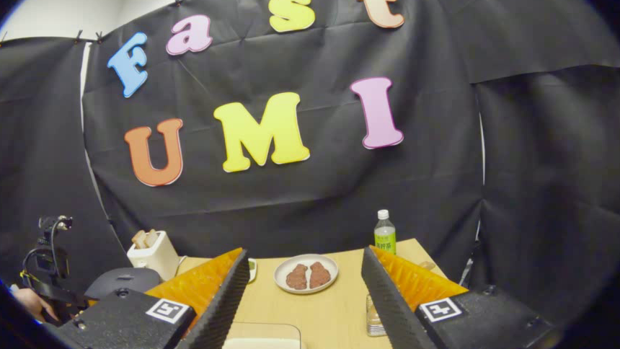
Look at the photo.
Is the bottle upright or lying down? Standing upright
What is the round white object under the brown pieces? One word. Plate
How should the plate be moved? Grip it by the rim and keep it level so the brown pieces don't slide off.
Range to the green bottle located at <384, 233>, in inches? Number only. 23.9
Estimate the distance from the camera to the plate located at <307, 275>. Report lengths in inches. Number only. 26.1
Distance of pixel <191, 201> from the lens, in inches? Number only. 34.9
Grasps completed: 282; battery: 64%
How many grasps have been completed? 282 grasps have been completed.
